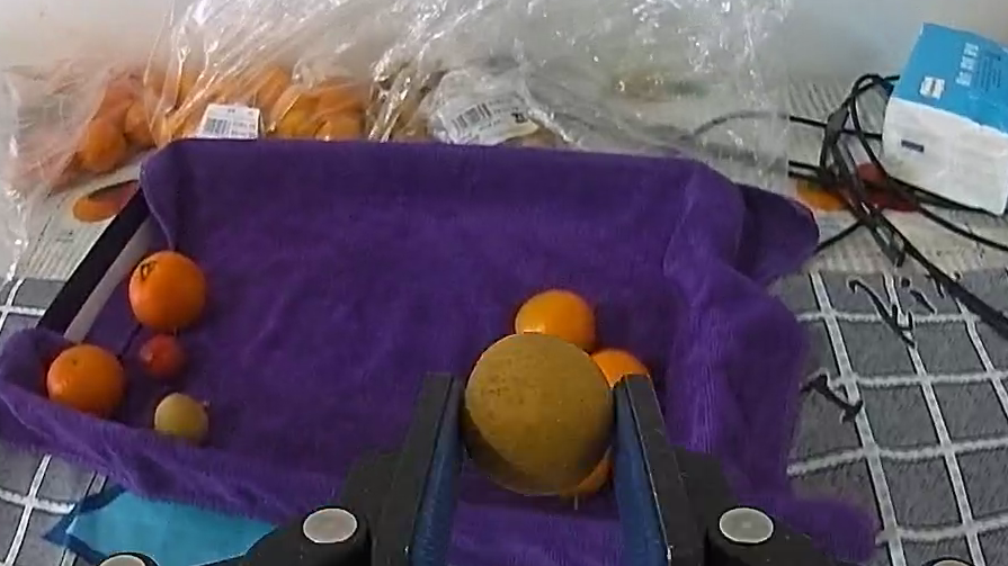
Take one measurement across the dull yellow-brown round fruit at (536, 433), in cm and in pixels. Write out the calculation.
Actual span ~ 2.7 cm
Endpoints: (531, 494), (545, 335)
Apparent span = sqrt((545 - 531)**2 + (494 - 335)**2) = 160 px
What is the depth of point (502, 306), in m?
0.329
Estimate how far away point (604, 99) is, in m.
0.414
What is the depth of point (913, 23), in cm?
47.3
